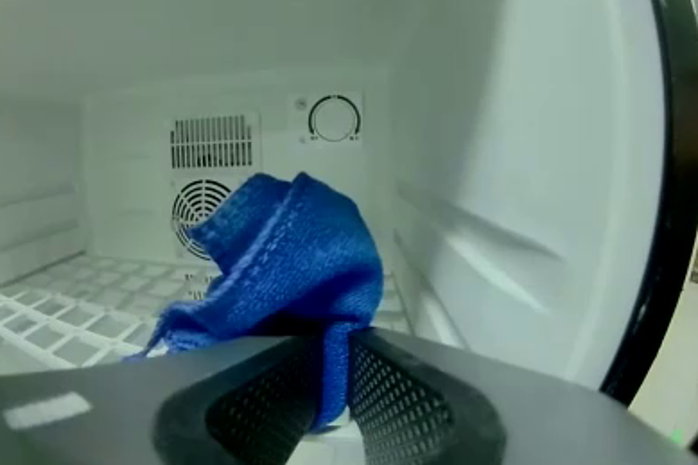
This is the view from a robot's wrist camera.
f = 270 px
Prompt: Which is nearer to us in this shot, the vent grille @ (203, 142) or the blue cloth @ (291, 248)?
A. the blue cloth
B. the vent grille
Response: A

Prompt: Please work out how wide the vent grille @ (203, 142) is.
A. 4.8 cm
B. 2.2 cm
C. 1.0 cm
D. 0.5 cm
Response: A

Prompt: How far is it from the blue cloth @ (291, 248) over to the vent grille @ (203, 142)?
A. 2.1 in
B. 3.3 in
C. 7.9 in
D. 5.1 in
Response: C

